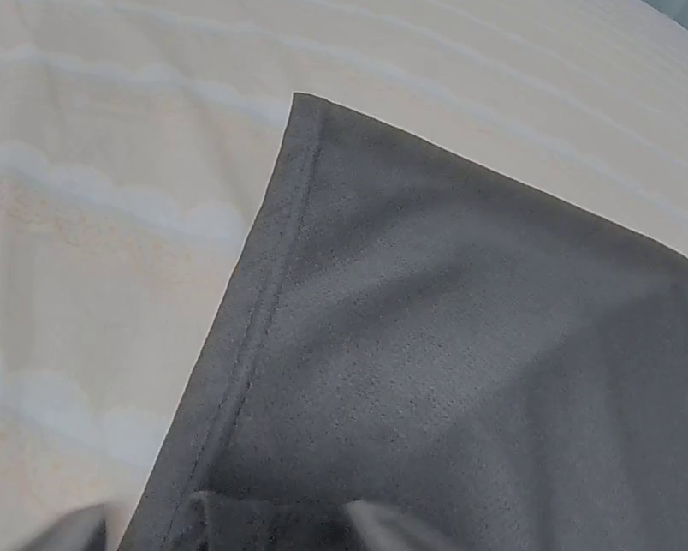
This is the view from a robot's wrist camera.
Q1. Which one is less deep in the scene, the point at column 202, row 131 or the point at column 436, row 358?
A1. point at column 436, row 358

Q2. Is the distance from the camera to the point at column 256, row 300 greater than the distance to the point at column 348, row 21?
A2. no

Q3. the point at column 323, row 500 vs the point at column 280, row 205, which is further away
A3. point at column 280, row 205

